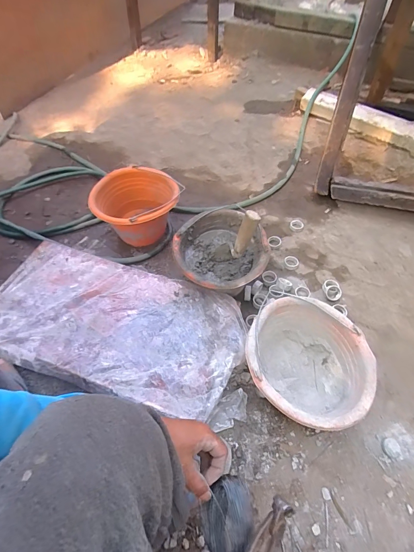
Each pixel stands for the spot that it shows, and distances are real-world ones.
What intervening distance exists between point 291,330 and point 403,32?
1290 mm

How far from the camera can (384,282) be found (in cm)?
90.1

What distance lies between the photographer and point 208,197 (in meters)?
1.134

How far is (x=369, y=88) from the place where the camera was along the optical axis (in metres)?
1.402

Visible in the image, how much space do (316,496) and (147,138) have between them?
1387 mm

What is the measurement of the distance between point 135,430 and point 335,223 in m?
0.976

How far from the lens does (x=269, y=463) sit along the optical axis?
2.108 ft

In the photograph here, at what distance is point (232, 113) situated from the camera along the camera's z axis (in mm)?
1445

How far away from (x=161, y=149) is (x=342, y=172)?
2.425 ft

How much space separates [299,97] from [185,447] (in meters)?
1.492

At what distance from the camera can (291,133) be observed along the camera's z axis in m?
1.322

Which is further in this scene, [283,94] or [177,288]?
[283,94]

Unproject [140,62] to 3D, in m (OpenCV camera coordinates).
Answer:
(-0.374, -1.209, 1.751)

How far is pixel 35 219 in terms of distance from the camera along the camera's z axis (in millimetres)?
1095

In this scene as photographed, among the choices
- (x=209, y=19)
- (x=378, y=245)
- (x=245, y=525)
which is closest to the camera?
(x=245, y=525)

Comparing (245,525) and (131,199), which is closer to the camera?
(245,525)

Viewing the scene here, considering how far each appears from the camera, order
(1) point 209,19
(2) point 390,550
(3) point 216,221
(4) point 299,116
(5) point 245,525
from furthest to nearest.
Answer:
(1) point 209,19, (4) point 299,116, (3) point 216,221, (2) point 390,550, (5) point 245,525

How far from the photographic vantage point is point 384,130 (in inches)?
49.54

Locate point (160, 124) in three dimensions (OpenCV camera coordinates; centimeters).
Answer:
(-21.5, -69.4, 141.9)

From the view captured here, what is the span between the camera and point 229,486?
422 millimetres

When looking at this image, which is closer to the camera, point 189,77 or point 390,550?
point 390,550

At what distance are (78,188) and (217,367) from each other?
0.900m

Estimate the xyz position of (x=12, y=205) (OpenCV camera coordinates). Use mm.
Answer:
(-711, -259, 1130)
